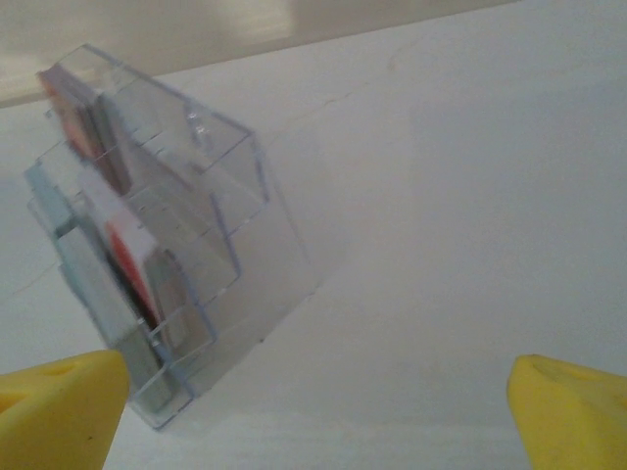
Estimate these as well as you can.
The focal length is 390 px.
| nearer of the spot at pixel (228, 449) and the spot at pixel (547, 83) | the spot at pixel (228, 449) |
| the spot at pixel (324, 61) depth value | 36.0 cm |
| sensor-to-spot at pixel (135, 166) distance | 19.4 cm |
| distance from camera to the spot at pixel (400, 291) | 18.7 cm |
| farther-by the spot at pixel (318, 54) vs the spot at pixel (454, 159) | 13.6 cm |
